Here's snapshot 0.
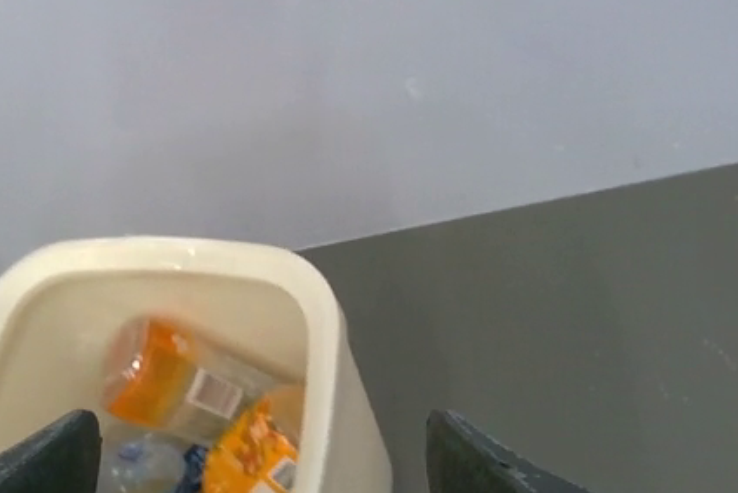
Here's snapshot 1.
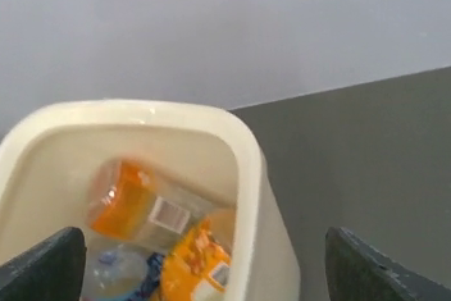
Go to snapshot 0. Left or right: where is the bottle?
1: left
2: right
1
